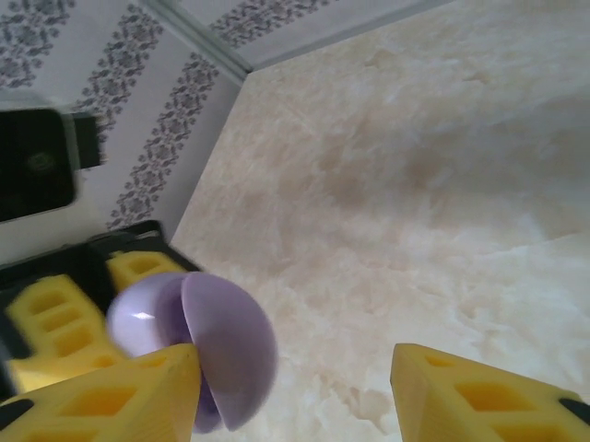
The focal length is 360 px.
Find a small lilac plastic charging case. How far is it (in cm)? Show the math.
Pixel: (169, 308)
Endpoints: (145, 278), (261, 405)
Size in the image = √((261 - 145)² + (405 - 278)²) = 172 px
Physical size ≈ 4.9 cm
Distance from the camera = focal length · physical size / size in the image = 360 · 4.9 / 172 = 10.3 cm
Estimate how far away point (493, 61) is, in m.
0.335
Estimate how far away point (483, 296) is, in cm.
26.3
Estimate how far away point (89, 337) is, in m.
0.110
